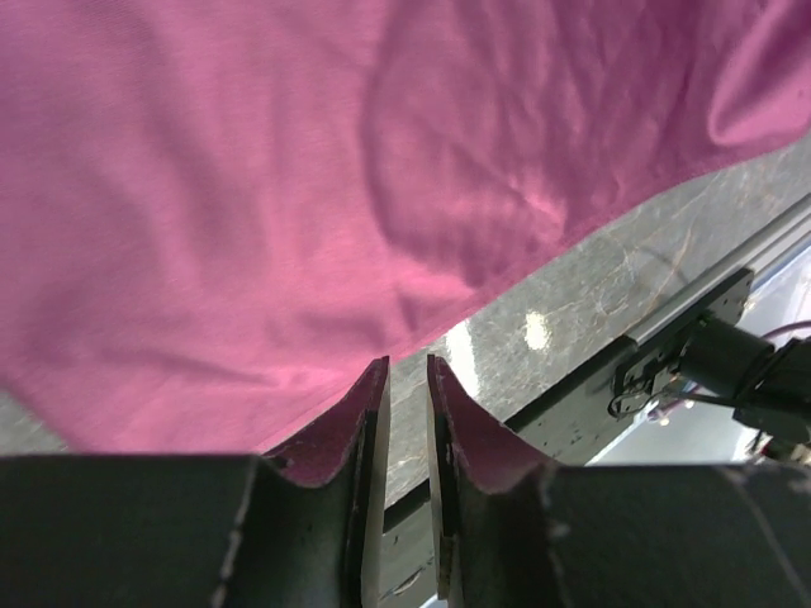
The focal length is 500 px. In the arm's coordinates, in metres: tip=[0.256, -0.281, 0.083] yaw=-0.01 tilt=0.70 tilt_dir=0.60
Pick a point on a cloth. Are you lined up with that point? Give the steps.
Cloth: pixel (260, 195)
Spot straight below the gripper: (304, 280)
Offset right in the image ~ -0.013 m
Offset up in the image ~ 0.038 m
Image right, in the arm's axes = (cos(yaw), sin(yaw)) = (cos(-0.01), sin(-0.01)) = (1.000, -0.010)
Image up, in the arm's axes = (-sin(yaw), cos(yaw)) = (0.010, 1.000)
Move = offset right * image right + offset up * image up = -0.013 * (1.000, -0.010) + 0.038 * (0.010, 1.000) = (-0.013, 0.038) m
New position = tip + move = (0.256, -0.281) + (-0.013, 0.038) = (0.243, -0.243) m
Distance to move = sqrt((-0.013)**2 + 0.038**2) = 0.040 m
Lined up (within 0.02 m)? 0.040 >= 0.02, so no
